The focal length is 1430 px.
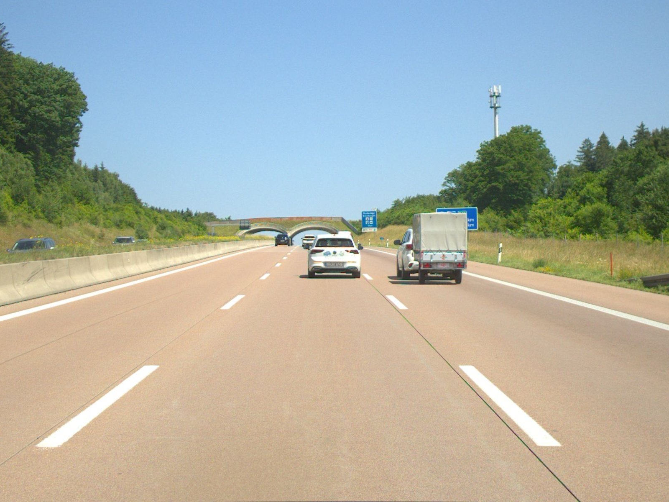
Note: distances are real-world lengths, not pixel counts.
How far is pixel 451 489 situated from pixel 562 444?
197cm

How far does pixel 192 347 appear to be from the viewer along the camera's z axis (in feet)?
59.4

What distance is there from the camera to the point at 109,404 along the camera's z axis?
1231 centimetres

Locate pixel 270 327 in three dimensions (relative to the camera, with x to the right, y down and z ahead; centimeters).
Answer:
(-98, 117, 2192)

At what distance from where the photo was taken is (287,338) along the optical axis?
64.9 ft

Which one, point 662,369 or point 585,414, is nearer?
point 585,414

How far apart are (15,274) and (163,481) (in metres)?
22.1

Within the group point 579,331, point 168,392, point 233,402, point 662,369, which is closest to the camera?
point 233,402

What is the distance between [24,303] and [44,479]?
20021 mm

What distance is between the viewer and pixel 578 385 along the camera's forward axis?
14.0m

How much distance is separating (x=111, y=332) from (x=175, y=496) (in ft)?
41.5

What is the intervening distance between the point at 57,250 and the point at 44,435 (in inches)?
1031

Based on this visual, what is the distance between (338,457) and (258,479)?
0.93 metres

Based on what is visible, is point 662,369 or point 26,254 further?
point 26,254

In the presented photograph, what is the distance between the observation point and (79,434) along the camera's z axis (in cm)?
1052

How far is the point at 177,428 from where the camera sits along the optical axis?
10.9m

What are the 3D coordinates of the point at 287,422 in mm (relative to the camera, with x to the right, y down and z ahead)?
(-366, 1334, 11255)

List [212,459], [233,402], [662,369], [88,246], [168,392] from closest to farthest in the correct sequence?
1. [212,459]
2. [233,402]
3. [168,392]
4. [662,369]
5. [88,246]

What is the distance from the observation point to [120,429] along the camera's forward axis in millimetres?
10763

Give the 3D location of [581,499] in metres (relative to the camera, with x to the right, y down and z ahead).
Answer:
(1.40, 1.40, 8.11)

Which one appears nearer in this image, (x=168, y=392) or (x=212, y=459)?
(x=212, y=459)

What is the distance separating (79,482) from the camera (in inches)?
338

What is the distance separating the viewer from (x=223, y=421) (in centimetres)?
1127
